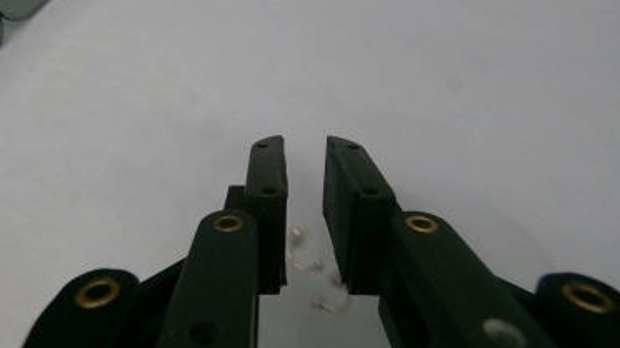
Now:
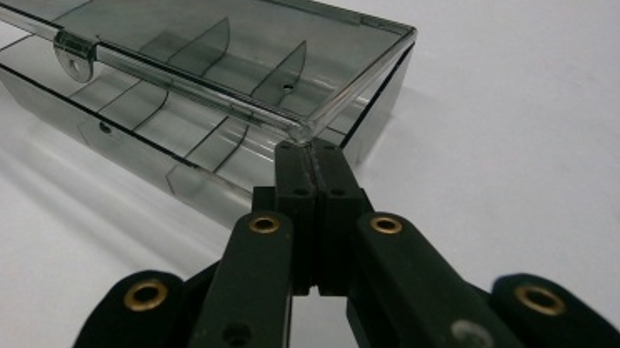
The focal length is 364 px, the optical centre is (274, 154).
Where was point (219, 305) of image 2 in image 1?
on the gripper
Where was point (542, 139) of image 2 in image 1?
[395, 28]
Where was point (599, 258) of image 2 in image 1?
[426, 136]
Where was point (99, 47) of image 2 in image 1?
out of view
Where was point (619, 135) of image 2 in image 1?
[469, 13]
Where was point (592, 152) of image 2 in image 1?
[441, 34]
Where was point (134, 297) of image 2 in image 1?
on the gripper
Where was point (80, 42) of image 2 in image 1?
out of view
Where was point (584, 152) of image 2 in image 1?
[433, 35]
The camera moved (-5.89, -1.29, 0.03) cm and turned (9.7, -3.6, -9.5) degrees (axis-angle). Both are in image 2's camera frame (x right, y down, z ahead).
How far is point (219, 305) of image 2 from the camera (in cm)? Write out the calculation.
Match in image 1: it moves with the camera, so can't triangulate
Estimated depth ≈ 5.1 cm
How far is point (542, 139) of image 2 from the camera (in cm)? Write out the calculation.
Match in image 1: (395, 28)
Lens distortion: small
With the camera's turn undone = (395, 28) rotated by (-9.7, 3.6, 9.5) degrees = (430, 114)
Shift in x = 430 − 542 = -112 px
Pixels from centre = 430 − 274 = 156 px
Depth = (focal length × move right − pixels from centre × move ahead) ÷ shift = (364 × (-5.89) − 156 × 0.03) ÷ (-112) = (-2143.96 − 4.68) ÷ (-112) = -2148.64 ÷ (-112) = 19.2 cm
